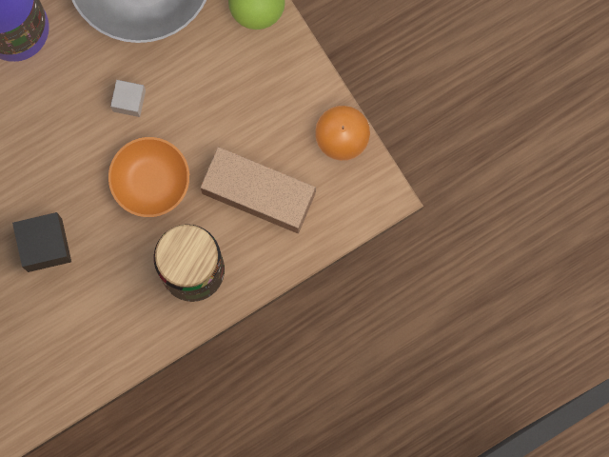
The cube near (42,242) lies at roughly 2.7 m from the camera.
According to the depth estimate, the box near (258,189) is 2.7 m from the camera.
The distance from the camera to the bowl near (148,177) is 2.8 m.
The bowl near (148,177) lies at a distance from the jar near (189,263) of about 0.2 m.
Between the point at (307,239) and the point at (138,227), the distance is 0.2 m.
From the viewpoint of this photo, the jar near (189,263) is 2.6 m away.
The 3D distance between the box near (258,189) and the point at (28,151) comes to 0.3 m.
